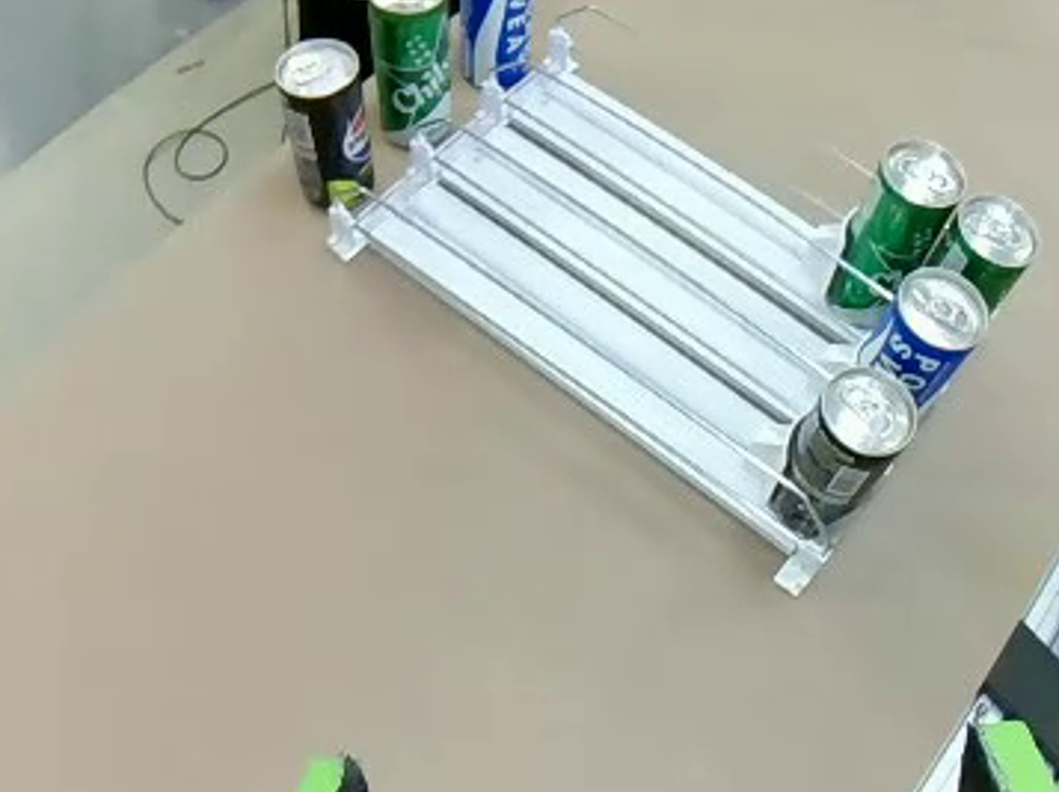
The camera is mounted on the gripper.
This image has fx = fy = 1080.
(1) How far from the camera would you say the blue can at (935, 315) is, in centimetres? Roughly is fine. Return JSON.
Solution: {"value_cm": 54}
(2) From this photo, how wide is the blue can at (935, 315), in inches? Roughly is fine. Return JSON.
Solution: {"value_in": 2}
